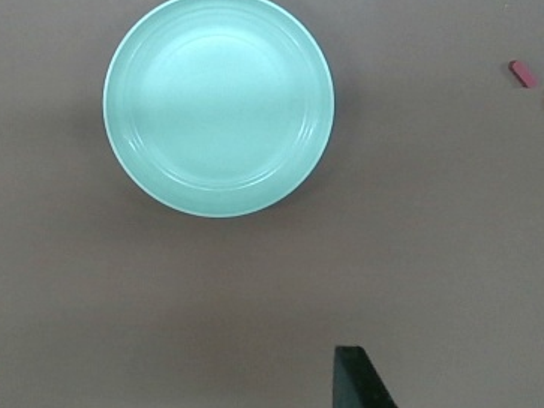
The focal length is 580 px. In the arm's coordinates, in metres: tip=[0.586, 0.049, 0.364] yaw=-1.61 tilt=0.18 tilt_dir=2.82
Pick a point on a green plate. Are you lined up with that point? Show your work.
Green plate: at (218, 92)
Spot straight below the gripper: (209, 103)
Offset right in the image ≈ 0.009 m
Offset up in the image ≈ 0.010 m
Image right, in the arm's axes = (cos(yaw), sin(yaw)) = (cos(-1.61), sin(-1.61)) = (-0.039, -0.999)
Image up, in the arm's axes = (-sin(yaw), cos(yaw)) = (0.999, -0.039)
Move = offset right × image right + offset up × image up = 0.009 × (-0.039, -0.999) + 0.010 × (0.999, -0.039) = (0.010, -0.009) m
Goal = tip + move = (0.586, 0.049) + (0.010, -0.009) = (0.596, 0.040) m
Distance to move = √(0.010² + (-0.009)²) = 0.013 m
Lined up (within 0.02 m)? 0.013 < 0.02, so yes
